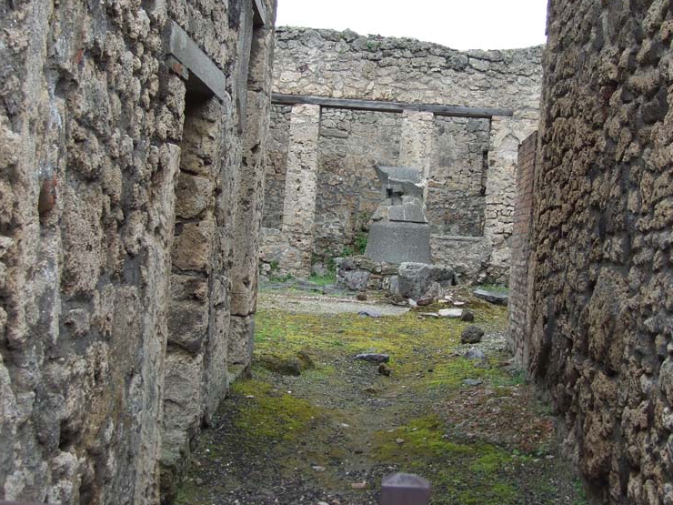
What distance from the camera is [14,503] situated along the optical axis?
3.59ft

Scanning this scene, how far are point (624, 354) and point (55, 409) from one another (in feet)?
7.80

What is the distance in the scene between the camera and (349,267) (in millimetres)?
12918

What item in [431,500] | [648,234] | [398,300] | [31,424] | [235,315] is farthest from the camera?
[398,300]

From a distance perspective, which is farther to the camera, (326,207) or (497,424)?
(326,207)

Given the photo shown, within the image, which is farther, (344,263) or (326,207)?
(326,207)

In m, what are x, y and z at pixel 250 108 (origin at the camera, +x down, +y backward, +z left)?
(-1.04, -5.57, 0.62)

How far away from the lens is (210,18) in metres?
3.70

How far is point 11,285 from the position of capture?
5.66ft

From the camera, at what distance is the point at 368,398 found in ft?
19.4

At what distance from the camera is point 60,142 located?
1.97m

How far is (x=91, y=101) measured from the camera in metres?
2.16

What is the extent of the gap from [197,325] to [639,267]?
2207 mm

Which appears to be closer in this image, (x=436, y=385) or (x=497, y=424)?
(x=497, y=424)

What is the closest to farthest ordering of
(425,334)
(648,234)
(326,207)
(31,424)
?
(31,424) < (648,234) < (425,334) < (326,207)

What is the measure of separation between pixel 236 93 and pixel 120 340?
2.38 meters

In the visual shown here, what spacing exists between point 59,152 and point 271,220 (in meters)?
16.4

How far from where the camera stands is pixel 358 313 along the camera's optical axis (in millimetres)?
9942

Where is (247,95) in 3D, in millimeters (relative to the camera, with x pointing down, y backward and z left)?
(-1128, -5576, 637)

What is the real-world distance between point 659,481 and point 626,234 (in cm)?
115

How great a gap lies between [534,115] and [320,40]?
13.6ft

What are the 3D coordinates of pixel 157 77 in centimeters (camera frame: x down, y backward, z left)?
(-64, -284, 65)

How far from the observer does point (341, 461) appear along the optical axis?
4452mm
